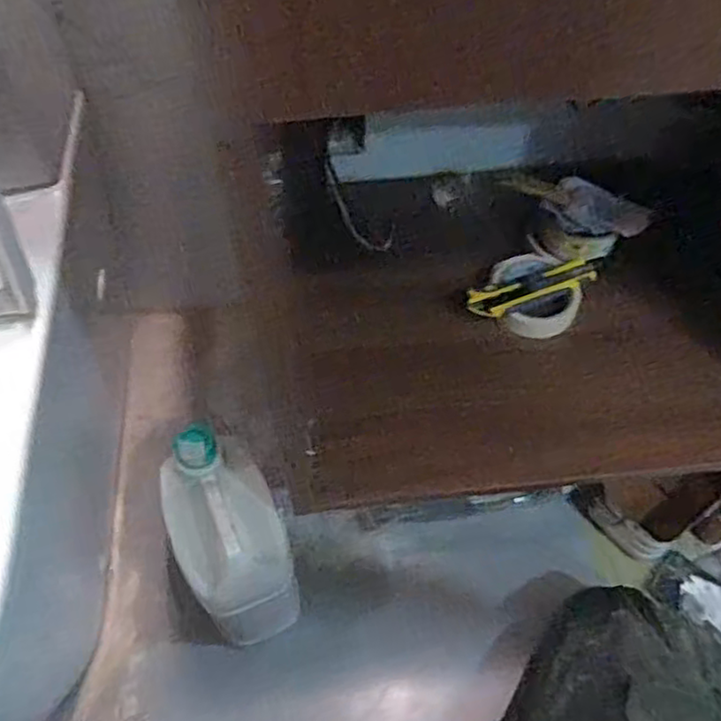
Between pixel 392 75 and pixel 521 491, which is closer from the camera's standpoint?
pixel 392 75

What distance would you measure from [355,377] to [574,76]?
0.430 meters

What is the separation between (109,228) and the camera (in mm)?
844

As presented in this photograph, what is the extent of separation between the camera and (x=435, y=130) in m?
0.792

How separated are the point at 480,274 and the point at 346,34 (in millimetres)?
318

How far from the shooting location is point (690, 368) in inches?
30.79

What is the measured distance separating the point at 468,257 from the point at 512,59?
0.237m

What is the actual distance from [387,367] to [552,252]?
25.2 cm

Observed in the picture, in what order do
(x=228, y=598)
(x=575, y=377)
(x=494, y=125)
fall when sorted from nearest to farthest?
(x=228, y=598), (x=494, y=125), (x=575, y=377)

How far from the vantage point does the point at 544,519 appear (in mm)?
899

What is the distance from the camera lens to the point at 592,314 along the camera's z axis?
0.823 meters

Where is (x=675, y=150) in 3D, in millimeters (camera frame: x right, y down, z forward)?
(316, -211, 697)

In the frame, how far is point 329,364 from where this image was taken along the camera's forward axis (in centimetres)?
90.1

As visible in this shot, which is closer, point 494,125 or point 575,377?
point 494,125

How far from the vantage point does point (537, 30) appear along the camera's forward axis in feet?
2.327

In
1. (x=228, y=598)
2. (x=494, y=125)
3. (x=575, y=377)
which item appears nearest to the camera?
(x=228, y=598)

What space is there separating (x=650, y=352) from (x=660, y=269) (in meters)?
0.101

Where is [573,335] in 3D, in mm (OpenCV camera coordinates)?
(257, -30, 838)

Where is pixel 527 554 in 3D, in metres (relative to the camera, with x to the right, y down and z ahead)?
(0.217, 0.252, 0.900)

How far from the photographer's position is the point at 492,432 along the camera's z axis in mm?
896

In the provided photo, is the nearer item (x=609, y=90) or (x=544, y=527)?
(x=609, y=90)

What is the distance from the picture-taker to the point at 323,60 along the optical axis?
77.5 centimetres

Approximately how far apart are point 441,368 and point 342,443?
16.2 centimetres
